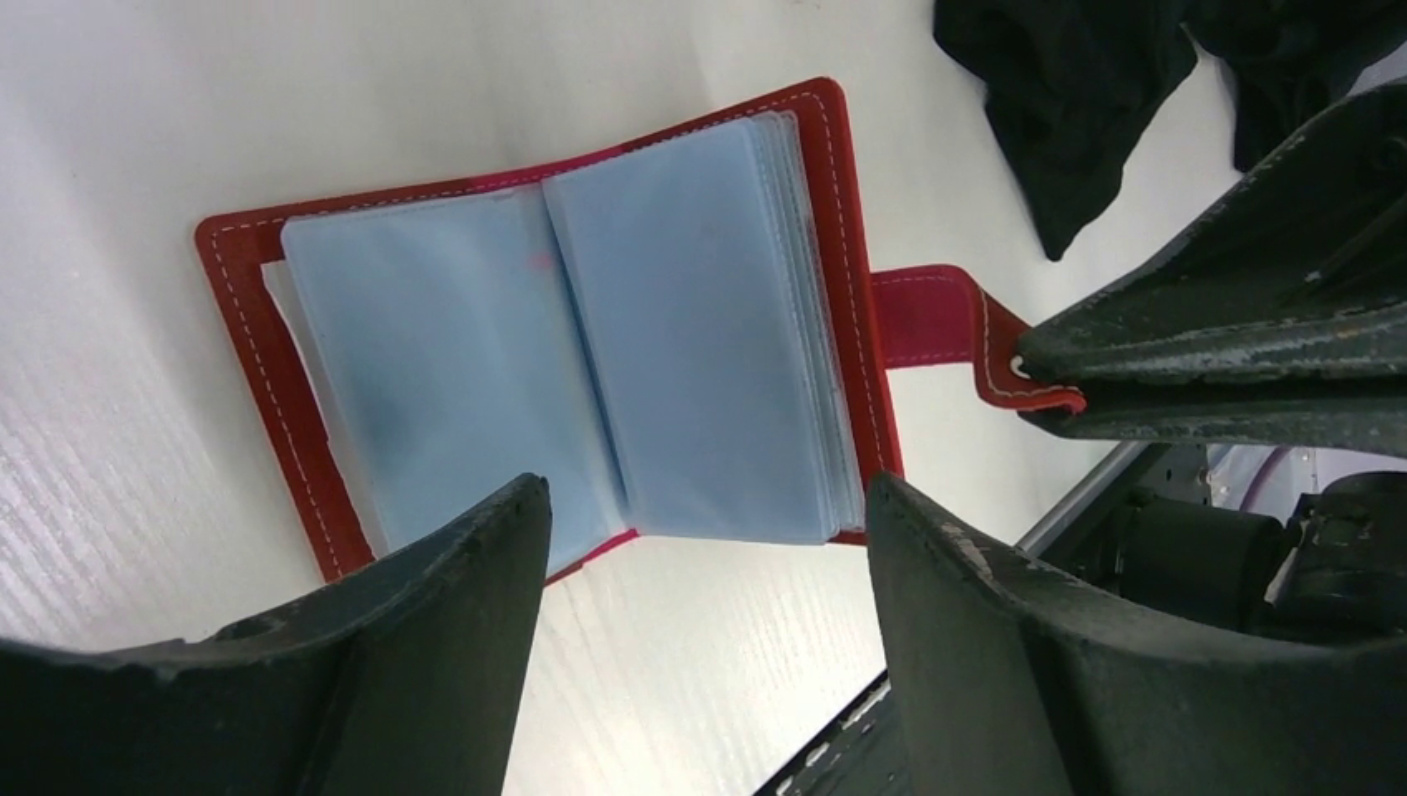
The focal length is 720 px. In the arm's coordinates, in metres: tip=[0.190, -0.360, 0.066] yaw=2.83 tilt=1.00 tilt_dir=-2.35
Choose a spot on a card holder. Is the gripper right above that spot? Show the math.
Card holder: at (555, 355)
Where the gripper would land: (598, 465)
Gap right in the image ≈ -0.012 m
Gap up in the image ≈ 0.029 m
Image right, in the arm's axes = (cos(yaw), sin(yaw)) = (cos(2.83), sin(2.83)) = (-0.952, 0.307)
Image up, in the arm's axes = (-sin(yaw), cos(yaw)) = (-0.307, -0.952)
Move = gap right × image right + gap up × image up = -0.012 × (-0.952, 0.307) + 0.029 × (-0.307, -0.952) = (0.003, -0.031) m
Target = tip + move = (0.190, -0.360) + (0.003, -0.031) = (0.193, -0.391) m
Distance to move = √(0.003² + (-0.031)²) = 0.031 m
Lined up (within 0.02 m)? 0.031 ≥ 0.02, so no
